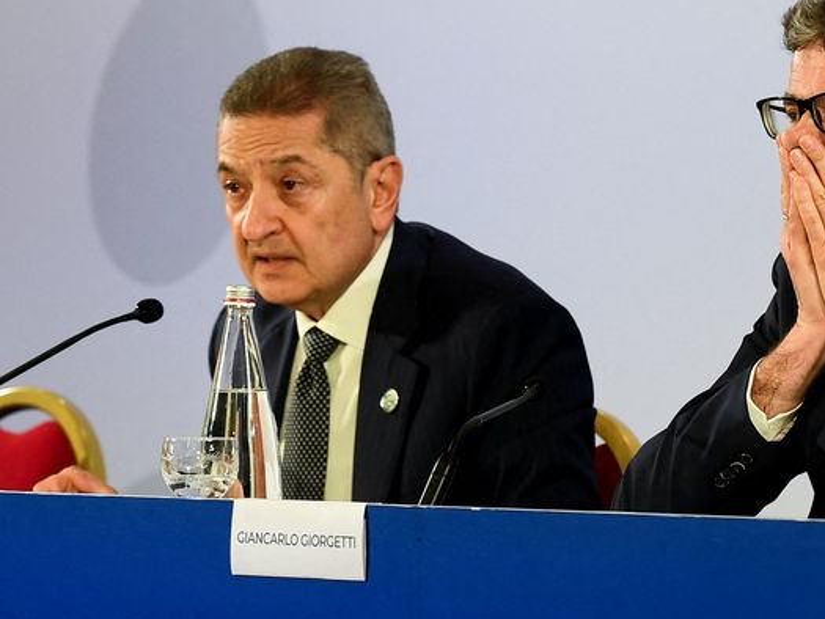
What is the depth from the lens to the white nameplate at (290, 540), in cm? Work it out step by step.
Opposite edges: (230, 538), (366, 542)
Real size across the view ≈ 9.1 cm
Size in pixels = √((366 - 230)² + (542 - 538)²) = 136 px
Focal length ≈ 6270 px
Depth = focal length × real size / size in pixels = 6270 × 9.1 / 136 = 419.5 cm
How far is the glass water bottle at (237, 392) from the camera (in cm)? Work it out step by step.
Opposite edges: (228, 287), (258, 497)
Real size across the view ≈ 15.7 cm
Size in pixels = √((258 - 228)² + (497 - 287)²) = 212 px
Depth = focal length × real size / size in pixels = 6270 × 15.7 / 212 = 464.3 cm
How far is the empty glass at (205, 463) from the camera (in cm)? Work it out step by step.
Opposite edges: (160, 467), (238, 467)
Real size across the view ≈ 5.7 cm
Size in pixels = 238 - 160 = 78 px
Depth = focal length × real size / size in pixels = 6270 × 5.7 / 78 = 458.2 cm
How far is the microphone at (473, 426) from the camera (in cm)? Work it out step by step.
Opposite edges: (530, 384), (421, 506)
Real size across the view ≈ 11.8 cm
Size in pixels = √((530 - 421)² + (506 - 384)²) = 164 px
Depth = focal length × real size / size in pixels = 6270 × 11.8 / 164 = 451.1 cm
